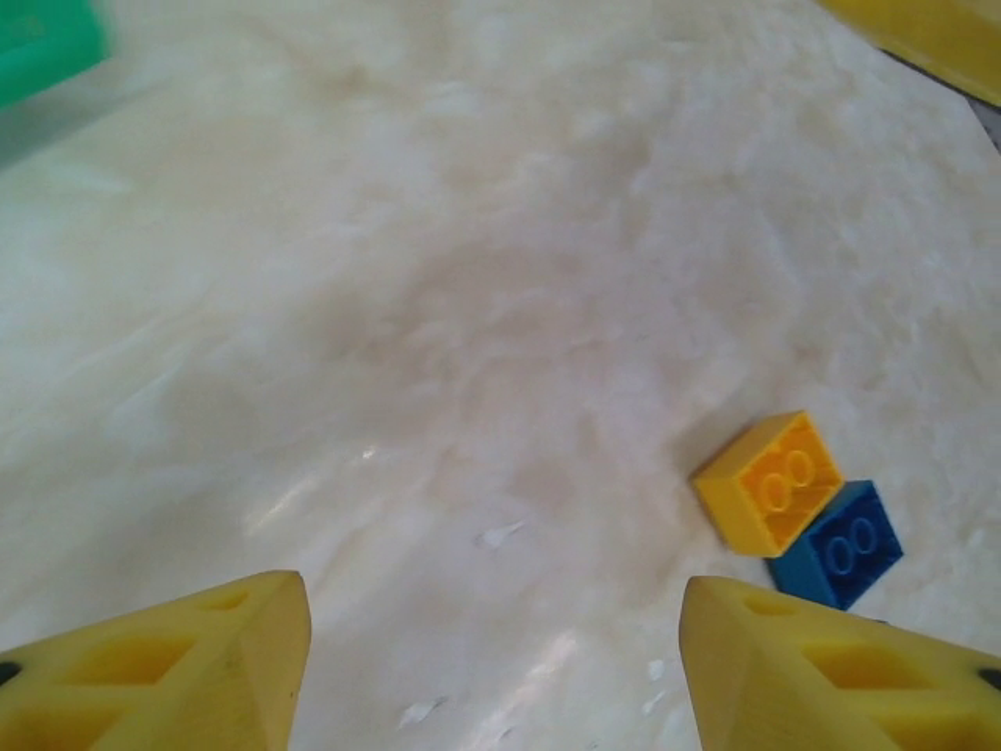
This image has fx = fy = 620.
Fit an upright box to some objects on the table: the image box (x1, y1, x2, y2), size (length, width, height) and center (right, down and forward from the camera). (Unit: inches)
1. yellow object: [693, 411, 843, 557], [2.0, 1.4, 0.9], [3.8, 1.5, 8.9] in

